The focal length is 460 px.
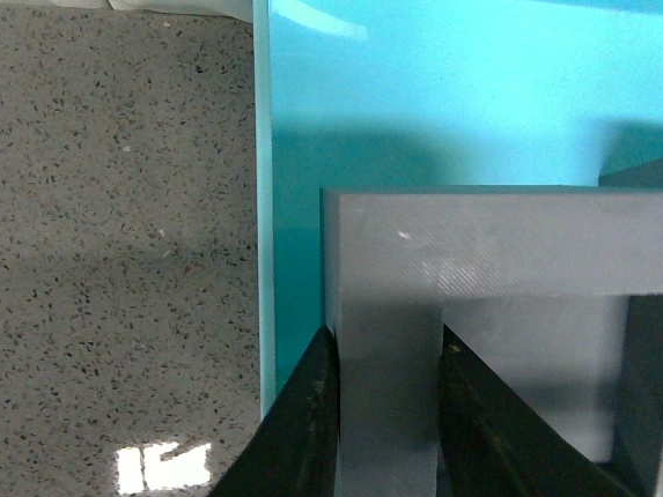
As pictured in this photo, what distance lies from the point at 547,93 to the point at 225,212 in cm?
18.2

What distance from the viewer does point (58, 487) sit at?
0.633ft

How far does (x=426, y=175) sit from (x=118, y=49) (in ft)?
0.52

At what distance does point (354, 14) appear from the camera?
23.0 cm

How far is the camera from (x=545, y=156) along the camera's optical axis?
24.4 cm

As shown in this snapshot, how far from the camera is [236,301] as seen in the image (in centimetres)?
21.5

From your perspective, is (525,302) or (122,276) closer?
(525,302)

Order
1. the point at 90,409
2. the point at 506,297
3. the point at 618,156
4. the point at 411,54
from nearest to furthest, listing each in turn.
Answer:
the point at 506,297 < the point at 90,409 < the point at 411,54 < the point at 618,156

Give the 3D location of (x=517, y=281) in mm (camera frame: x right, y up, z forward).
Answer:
(36, -6, 90)

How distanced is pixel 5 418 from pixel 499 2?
12.22 inches

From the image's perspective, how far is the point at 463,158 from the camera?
0.23 m

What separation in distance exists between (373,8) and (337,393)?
209 millimetres

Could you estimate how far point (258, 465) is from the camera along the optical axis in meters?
0.06

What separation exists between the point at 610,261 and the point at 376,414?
0.182ft

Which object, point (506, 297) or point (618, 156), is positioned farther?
point (618, 156)

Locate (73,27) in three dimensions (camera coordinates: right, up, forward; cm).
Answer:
(-11.8, 10.1, 21.2)

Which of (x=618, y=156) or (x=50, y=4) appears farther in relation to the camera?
(x=618, y=156)

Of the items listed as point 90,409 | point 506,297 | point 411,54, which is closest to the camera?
point 506,297

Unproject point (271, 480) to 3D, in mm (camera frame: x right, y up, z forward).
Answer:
(-8, -31, 60)

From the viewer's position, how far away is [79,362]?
0.20 metres

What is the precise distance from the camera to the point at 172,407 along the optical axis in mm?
205

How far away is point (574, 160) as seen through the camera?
0.25 meters

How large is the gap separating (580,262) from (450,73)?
0.571 ft
